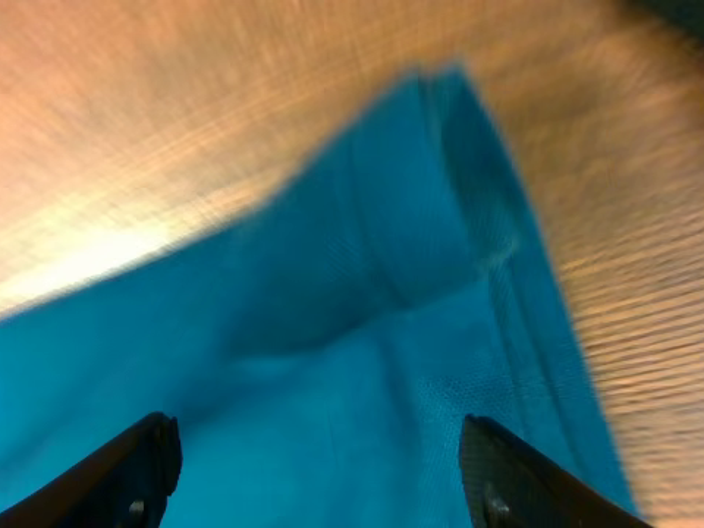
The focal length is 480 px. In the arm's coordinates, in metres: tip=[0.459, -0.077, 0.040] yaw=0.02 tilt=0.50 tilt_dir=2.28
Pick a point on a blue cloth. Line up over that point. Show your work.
Blue cloth: at (351, 321)
Spot straight below the gripper: (375, 371)
Offset right in the image ≈ -0.008 m
Offset up in the image ≈ 0.014 m
Image right, in the arm's axes = (cos(yaw), sin(yaw)) = (cos(0.02), sin(0.02)) = (1.000, 0.020)
Image up, in the arm's axes = (-sin(yaw), cos(yaw)) = (-0.020, 1.000)
Move = offset right × image right + offset up × image up = -0.008 × (1.000, 0.020) + 0.014 × (-0.020, 1.000) = (-0.008, 0.014) m
Target = tip + move = (0.459, -0.077) + (-0.008, 0.014) = (0.451, -0.063) m
Distance to move = √((-0.008)² + 0.014²) = 0.016 m
Lined up to begin with (within 0.02 m)? 0.016 < 0.02, so yes
